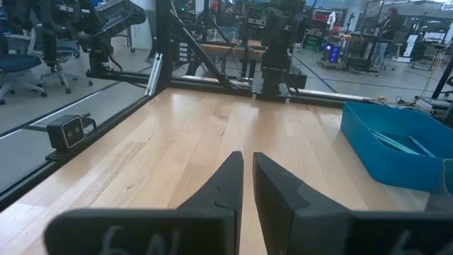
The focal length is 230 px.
Ignoring left-right and up-down, how far ahead of the fingers along the gripper's pointing direction is the blue tray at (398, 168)? I need it in centimeters. 22.6 cm
To center the gripper on the blue tray, go left or right? Right
I'd like to know the vertical offset, gripper frame, from my fingers' line to the blue tray. I need it in centimeters. 14.0 cm down
